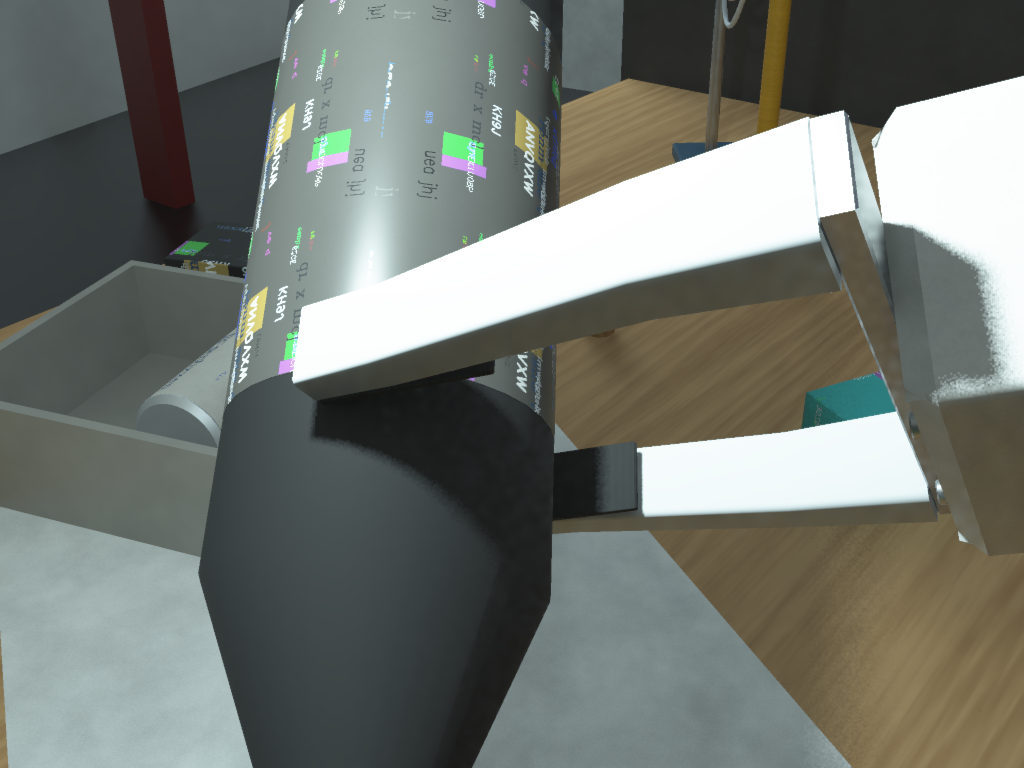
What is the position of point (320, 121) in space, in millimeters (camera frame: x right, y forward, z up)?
(-44, 267, 61)

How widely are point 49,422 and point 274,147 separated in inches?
17.21

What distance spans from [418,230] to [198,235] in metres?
0.692

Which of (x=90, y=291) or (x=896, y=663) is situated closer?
(x=896, y=663)

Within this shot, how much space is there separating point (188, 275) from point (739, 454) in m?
0.621

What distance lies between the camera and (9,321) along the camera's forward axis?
95.78 inches

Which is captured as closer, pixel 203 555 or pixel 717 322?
pixel 203 555

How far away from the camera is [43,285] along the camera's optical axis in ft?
8.478

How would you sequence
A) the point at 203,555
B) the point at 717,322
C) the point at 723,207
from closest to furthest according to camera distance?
the point at 723,207 → the point at 203,555 → the point at 717,322

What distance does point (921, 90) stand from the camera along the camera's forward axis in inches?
50.34

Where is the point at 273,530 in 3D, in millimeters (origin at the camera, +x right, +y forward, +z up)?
(-46, 222, -28)

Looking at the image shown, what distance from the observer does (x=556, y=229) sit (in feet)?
0.640

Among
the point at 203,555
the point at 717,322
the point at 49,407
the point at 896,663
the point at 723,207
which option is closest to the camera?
the point at 723,207

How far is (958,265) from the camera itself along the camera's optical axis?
181 mm

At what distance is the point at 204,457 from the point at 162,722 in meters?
0.141

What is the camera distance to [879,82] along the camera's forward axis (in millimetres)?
1305

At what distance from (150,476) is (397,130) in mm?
439

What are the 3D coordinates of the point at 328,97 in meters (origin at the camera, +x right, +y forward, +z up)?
(-0.043, 0.269, 0.067)

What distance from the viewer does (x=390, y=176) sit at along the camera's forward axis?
0.254 m

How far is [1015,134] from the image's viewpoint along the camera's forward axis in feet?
0.611

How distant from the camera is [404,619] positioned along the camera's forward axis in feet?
0.716

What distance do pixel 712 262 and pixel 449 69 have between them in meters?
0.118

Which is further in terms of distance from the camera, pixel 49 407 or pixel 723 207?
pixel 49 407
